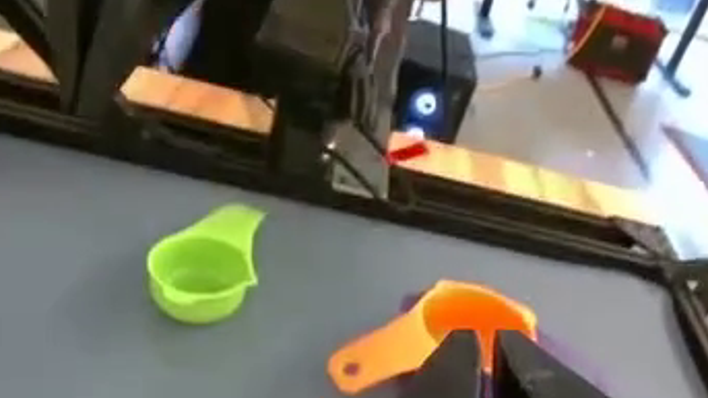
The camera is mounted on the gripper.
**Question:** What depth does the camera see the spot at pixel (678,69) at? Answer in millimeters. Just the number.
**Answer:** 4470

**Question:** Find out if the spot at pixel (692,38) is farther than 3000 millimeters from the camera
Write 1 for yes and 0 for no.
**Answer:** 1

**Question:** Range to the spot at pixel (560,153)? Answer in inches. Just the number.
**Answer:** 114.4

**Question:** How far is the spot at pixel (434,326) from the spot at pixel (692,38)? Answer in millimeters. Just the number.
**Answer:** 4510

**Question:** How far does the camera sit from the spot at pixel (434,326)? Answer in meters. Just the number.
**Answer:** 0.450

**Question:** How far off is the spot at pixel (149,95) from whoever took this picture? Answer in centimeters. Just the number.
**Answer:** 70.2

